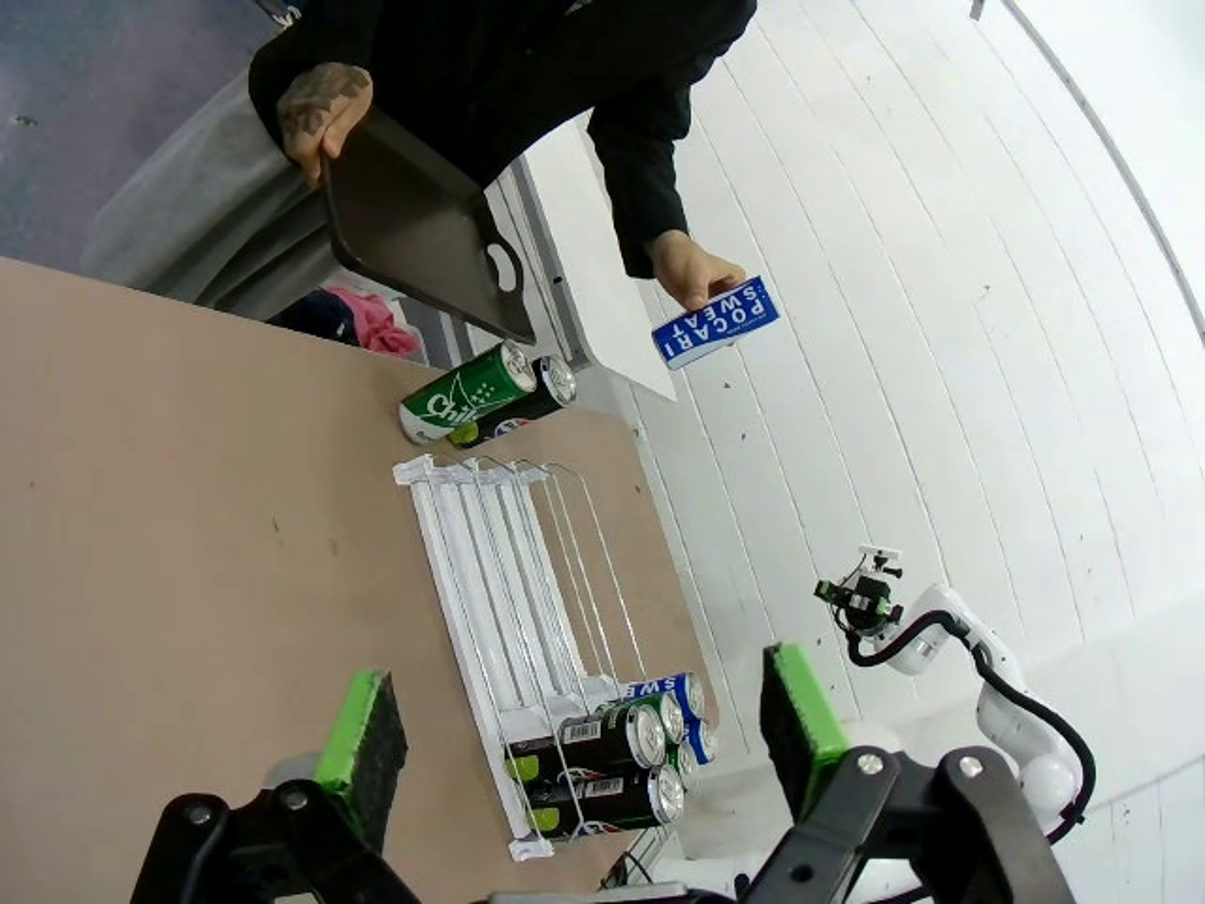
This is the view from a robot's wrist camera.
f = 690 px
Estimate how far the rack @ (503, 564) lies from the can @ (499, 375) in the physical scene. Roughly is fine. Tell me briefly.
About 8 in.

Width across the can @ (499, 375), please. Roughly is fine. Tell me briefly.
Around 2 in, I'd say.

